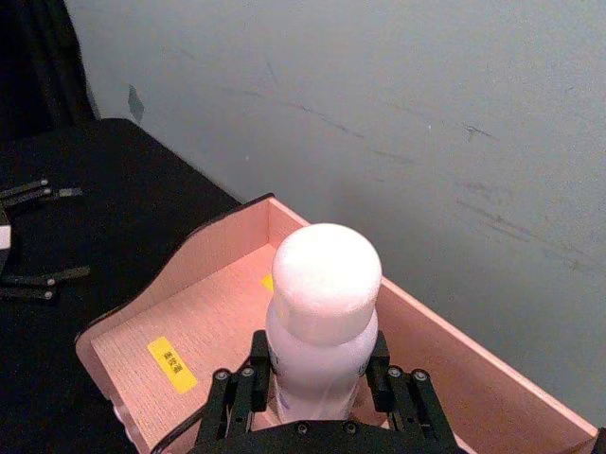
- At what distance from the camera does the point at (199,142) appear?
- 0.587 m
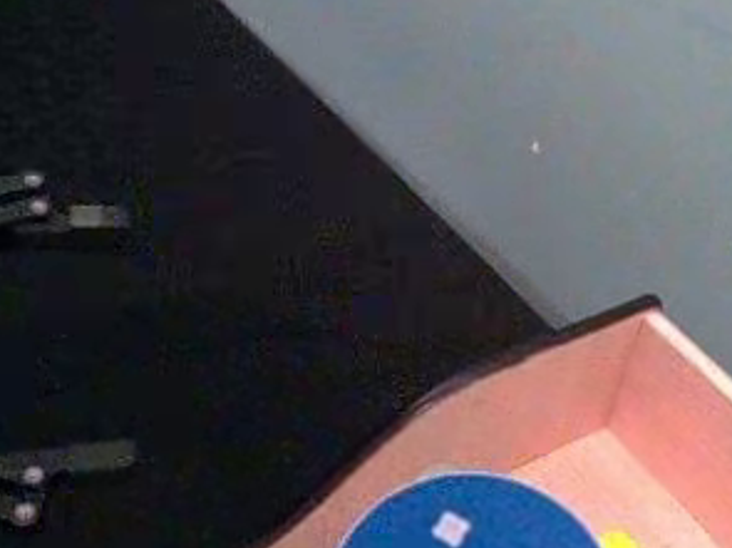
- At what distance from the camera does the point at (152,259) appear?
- 0.510 m
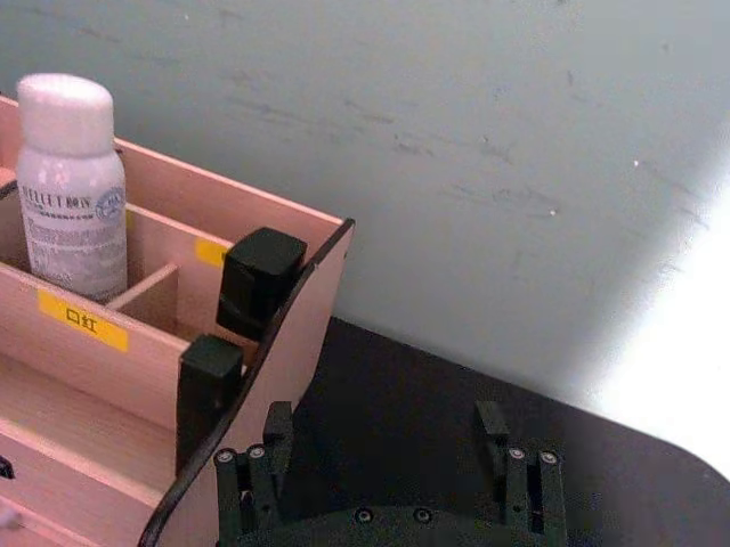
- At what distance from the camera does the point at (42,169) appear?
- 0.195 m
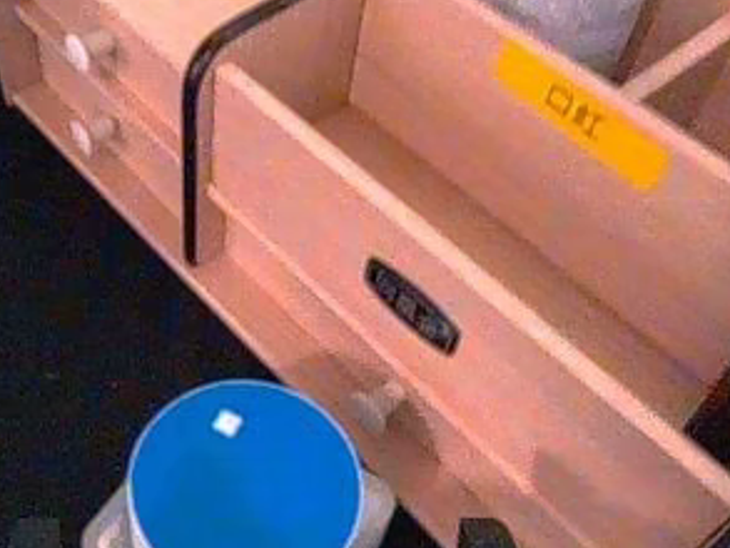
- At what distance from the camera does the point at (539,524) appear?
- 0.256 m
